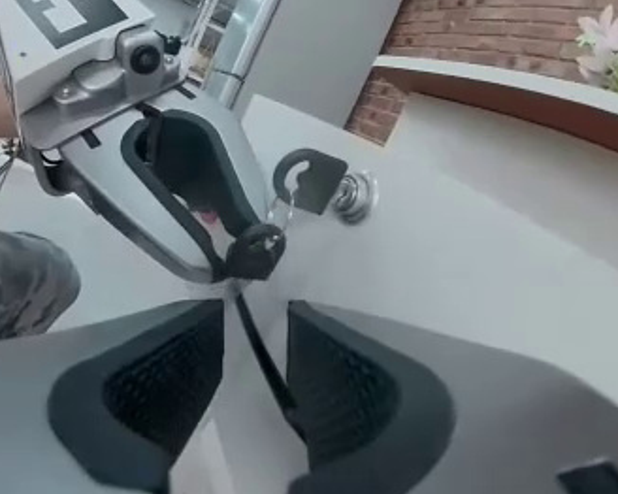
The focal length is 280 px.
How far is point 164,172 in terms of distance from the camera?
0.164 meters

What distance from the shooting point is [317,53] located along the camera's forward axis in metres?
0.923

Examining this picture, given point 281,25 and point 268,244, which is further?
point 281,25

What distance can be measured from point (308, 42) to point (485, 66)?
3.091ft

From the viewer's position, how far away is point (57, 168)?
0.117 meters

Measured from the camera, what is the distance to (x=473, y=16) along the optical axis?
766 millimetres

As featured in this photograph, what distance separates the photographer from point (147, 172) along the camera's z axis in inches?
4.62

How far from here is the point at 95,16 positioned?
0.092 meters

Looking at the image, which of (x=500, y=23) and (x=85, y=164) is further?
(x=500, y=23)

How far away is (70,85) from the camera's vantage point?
3.85 inches

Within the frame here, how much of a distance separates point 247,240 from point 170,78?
0.114m

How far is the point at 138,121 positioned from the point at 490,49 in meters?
1.090

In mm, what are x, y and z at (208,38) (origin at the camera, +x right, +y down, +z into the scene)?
(-758, -1605, 1725)

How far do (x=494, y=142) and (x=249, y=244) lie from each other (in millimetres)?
238

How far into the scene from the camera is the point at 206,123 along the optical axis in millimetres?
148

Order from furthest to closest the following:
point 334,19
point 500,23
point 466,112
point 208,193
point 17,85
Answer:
point 334,19 > point 500,23 > point 466,112 > point 208,193 > point 17,85

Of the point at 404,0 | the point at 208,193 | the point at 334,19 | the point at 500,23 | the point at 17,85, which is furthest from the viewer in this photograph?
the point at 404,0

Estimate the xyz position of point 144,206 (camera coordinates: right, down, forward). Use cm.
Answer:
(-7.2, -1.5, 11.1)

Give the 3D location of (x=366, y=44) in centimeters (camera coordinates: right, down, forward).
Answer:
(27.5, -81.8, 99.4)

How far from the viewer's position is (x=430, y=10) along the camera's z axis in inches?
35.71

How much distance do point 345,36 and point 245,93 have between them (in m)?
0.480

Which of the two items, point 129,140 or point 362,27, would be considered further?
point 362,27

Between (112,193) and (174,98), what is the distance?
3.02 inches
